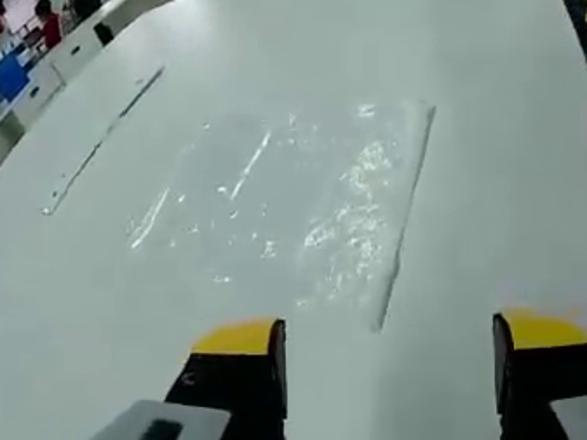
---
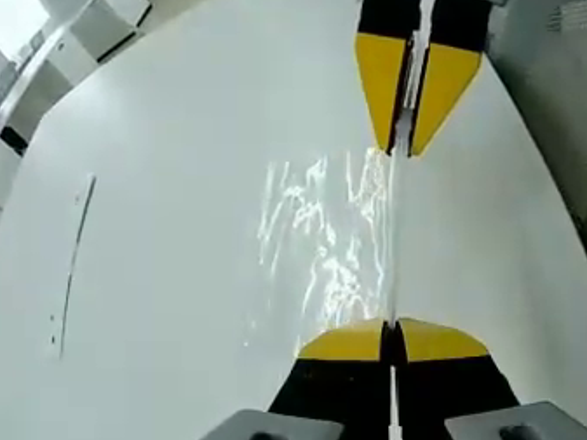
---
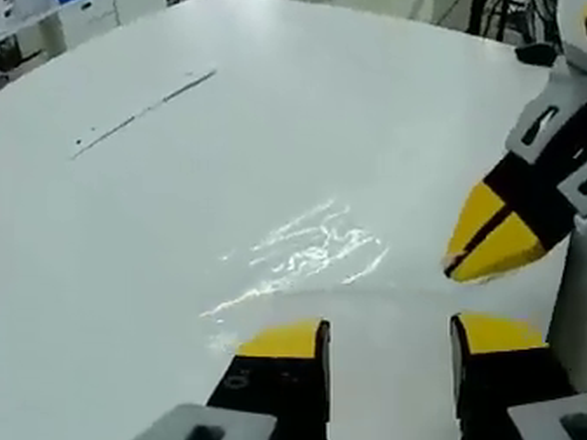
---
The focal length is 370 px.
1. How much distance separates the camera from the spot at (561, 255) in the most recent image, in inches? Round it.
roughly 11 inches
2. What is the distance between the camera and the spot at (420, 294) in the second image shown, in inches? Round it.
roughly 9 inches
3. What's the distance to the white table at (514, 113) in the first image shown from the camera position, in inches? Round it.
roughly 8 inches
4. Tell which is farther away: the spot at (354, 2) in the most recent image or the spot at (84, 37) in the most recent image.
the spot at (354, 2) in the most recent image
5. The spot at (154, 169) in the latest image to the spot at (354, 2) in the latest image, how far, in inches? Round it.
roughly 144 inches
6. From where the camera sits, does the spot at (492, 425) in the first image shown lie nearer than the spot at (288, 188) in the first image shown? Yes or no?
yes
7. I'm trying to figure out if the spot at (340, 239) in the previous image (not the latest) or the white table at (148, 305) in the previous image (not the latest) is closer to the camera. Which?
the spot at (340, 239) in the previous image (not the latest)
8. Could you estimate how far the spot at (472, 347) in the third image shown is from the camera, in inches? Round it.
roughly 4 inches
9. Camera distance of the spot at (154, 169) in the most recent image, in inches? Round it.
roughly 17 inches
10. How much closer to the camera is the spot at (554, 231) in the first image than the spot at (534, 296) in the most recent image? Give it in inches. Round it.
4 inches
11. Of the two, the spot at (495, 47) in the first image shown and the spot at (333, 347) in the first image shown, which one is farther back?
the spot at (495, 47) in the first image shown
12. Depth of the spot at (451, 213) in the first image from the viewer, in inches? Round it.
roughly 8 inches
